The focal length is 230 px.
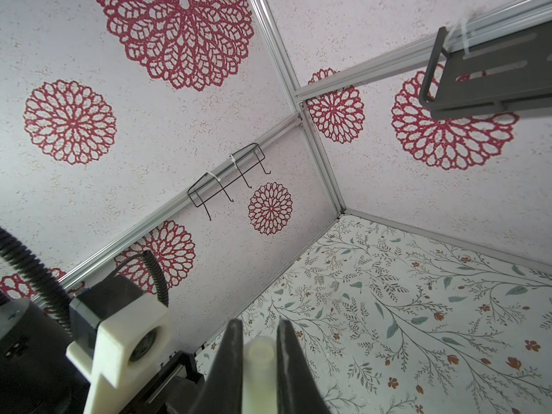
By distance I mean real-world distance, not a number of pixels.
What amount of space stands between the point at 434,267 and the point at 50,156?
0.898 metres

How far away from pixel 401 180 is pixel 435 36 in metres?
0.333

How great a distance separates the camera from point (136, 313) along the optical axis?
0.402 feet

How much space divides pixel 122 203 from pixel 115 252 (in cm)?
11.7

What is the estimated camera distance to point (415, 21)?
1.343ft

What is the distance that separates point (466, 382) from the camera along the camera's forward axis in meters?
0.389

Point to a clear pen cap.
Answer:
(258, 362)

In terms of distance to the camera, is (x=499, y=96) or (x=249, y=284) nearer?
(x=499, y=96)

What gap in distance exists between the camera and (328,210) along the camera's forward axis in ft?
3.010

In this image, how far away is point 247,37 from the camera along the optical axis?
0.649 metres

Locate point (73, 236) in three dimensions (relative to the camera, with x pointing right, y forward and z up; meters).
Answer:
(-0.493, 0.530, -0.066)

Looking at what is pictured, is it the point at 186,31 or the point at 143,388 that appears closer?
the point at 143,388

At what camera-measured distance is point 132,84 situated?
0.533 metres

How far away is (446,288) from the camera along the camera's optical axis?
508mm

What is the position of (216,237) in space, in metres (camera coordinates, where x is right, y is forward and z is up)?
(-0.186, 0.711, -0.087)

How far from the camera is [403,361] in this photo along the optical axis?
44.5 centimetres

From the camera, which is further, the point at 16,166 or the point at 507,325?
the point at 16,166

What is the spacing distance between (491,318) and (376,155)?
0.396 m
